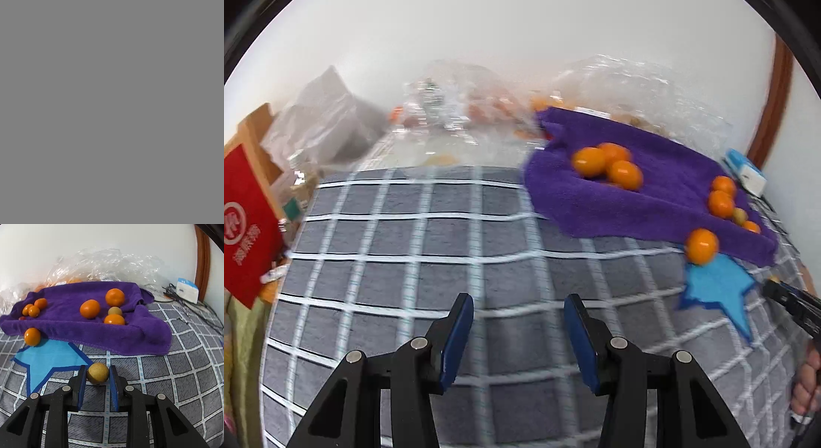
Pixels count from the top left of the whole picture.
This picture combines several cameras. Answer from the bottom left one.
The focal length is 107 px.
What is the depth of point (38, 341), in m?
0.172
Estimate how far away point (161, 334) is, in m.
0.127
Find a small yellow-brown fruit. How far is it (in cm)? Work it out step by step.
Pixel: (98, 372)
Edge pixels: (98, 362), (98, 384)
Apparent span = 384 − 362 = 22 px
Physical span ≈ 2.3 cm
Depth = focal length × physical span ÷ apparent span = 107 × 2.3 ÷ 22 = 11.2 cm
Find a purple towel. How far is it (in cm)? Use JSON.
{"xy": [78, 327], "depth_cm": 14.9}
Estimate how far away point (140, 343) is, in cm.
13.5
